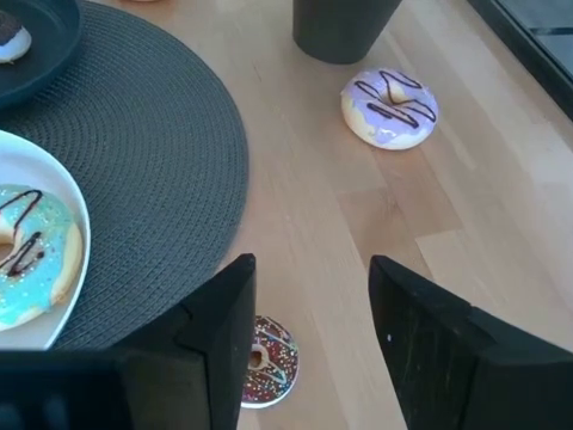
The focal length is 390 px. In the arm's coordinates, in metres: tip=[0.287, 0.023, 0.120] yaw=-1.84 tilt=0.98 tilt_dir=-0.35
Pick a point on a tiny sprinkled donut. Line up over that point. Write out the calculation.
Tiny sprinkled donut: pixel (264, 358)
Going straight down, the gripper lands at: (270, 378)
Error right in the image ~ -0.004 m
Error up in the image ~ 0.009 m
Image right, in the arm's axes = (cos(yaw), sin(yaw)) = (cos(-1.84), sin(-1.84)) = (-0.266, -0.964)
Image up, in the arm's axes = (-sin(yaw), cos(yaw)) = (0.964, -0.266)
Move = error right * image right + error up * image up = -0.004 * (-0.266, -0.964) + 0.009 * (0.964, -0.266) = (0.010, 0.001) m
Target = tip + move = (0.287, 0.023) + (0.010, 0.001) = (0.297, 0.024) m
Distance to move = sqrt(0.010**2 + 0.001**2) = 0.010 m
Lined up to begin with (within 0.02 m)? 0.010 < 0.02, so yes
